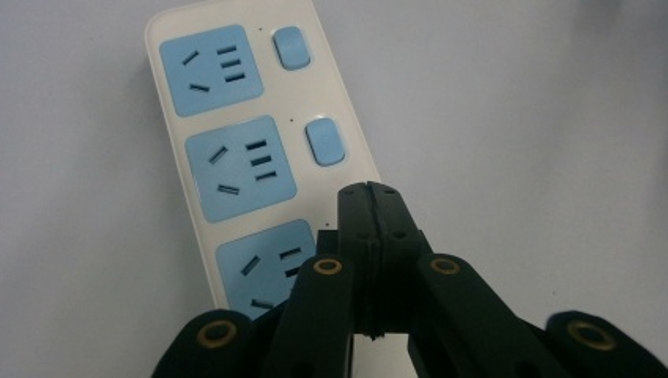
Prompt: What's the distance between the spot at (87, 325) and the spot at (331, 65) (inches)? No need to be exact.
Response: ~6 in

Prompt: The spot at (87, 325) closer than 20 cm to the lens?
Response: yep

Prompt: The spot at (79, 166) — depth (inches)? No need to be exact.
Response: ~6 in

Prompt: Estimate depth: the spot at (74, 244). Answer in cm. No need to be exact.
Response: ~14 cm

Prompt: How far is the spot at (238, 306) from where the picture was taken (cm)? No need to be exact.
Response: ~12 cm

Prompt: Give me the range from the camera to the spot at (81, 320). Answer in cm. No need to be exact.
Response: ~14 cm

